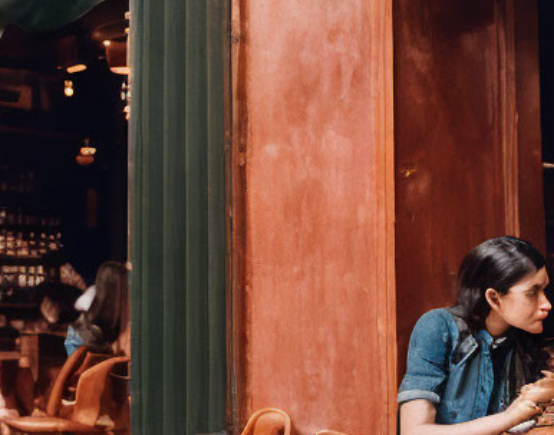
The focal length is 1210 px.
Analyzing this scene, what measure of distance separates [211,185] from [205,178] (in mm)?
41

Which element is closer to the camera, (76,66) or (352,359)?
(352,359)

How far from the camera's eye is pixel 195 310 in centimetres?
545

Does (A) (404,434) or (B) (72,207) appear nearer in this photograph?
(A) (404,434)

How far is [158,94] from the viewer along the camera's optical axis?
5446 millimetres

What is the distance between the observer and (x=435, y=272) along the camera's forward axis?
16.1ft

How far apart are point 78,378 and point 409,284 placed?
11.2ft

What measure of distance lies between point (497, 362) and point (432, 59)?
1679mm

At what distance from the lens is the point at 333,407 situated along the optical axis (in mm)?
5104

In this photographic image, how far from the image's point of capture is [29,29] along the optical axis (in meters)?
6.51

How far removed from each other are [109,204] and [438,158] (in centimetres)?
821

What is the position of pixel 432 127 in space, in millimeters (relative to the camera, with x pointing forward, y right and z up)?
(4932, 637, 369)

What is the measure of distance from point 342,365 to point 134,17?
1.78 m

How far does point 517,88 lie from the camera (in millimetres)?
5036

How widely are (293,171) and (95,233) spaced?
767 centimetres

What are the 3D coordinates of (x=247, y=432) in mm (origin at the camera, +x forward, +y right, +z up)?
(5322, -122, -923)

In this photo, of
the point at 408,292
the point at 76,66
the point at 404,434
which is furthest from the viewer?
the point at 76,66

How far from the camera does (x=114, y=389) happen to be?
7.75 m

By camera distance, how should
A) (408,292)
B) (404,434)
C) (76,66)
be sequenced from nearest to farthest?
1. (404,434)
2. (408,292)
3. (76,66)

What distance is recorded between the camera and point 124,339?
808 centimetres

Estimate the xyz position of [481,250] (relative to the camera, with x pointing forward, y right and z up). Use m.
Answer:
(3.65, 0.62, -0.10)

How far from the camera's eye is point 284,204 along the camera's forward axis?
17.8ft

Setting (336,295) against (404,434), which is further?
(336,295)
